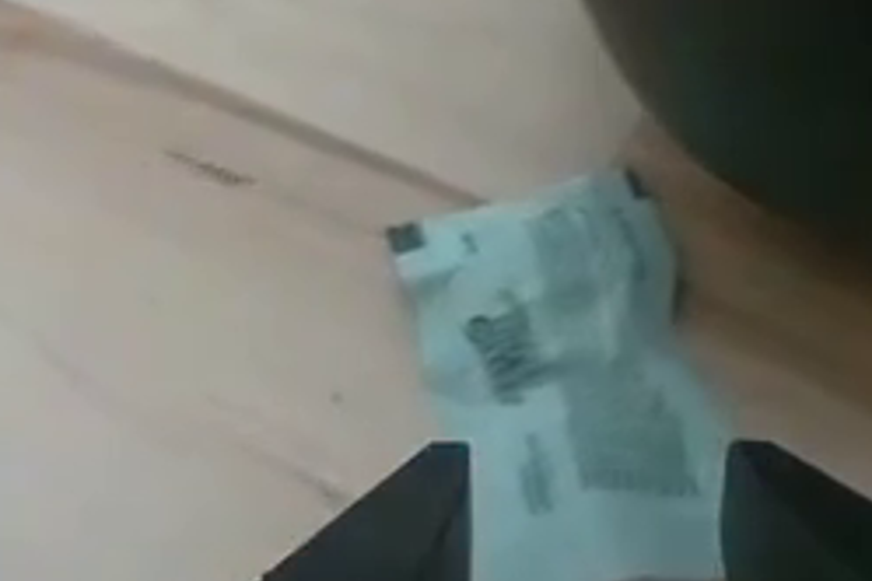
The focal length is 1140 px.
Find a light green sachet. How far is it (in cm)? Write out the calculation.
Pixel: (537, 278)
Edges: (451, 431), (692, 371)
Apparent span = sqrt((692 - 451)^2 + (431 - 371)^2) = 248 px
Real span ≈ 3.0 cm
Depth = focal length * real span / apparent span = 1140 * 3.0 / 248 = 13.8 cm
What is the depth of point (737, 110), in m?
0.114
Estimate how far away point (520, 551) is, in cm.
13.1
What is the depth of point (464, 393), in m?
0.142
